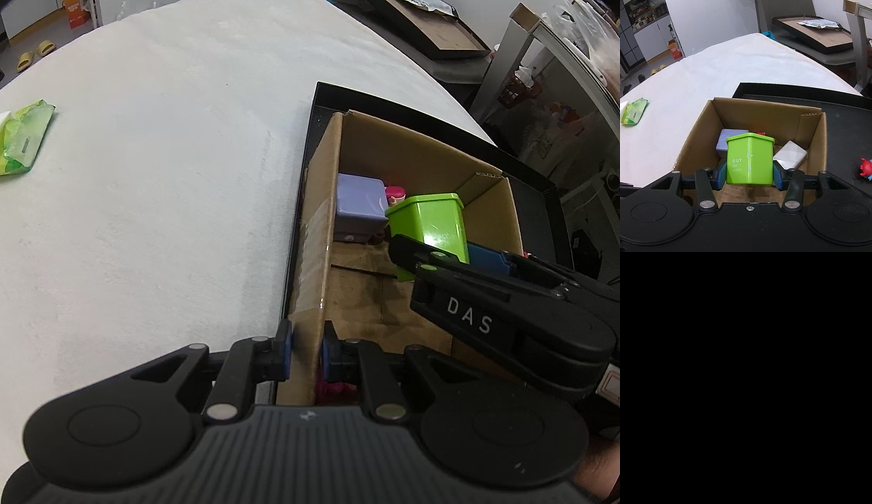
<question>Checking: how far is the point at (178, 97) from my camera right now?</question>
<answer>The point at (178, 97) lies at roughly 26.7 cm from the camera.</answer>
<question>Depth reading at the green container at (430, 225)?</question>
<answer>The green container at (430, 225) has a depth from the camera of 15.5 cm.</answer>
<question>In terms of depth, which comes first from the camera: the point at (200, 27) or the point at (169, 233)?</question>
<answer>Of the point at (200, 27) and the point at (169, 233), the shallower in depth is the point at (169, 233).</answer>
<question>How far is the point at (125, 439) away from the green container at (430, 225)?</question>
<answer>The distance of the point at (125, 439) from the green container at (430, 225) is about 16.7 cm.</answer>
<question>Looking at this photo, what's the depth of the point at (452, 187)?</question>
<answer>The distance from the camera to the point at (452, 187) comes out to 22.0 cm.</answer>
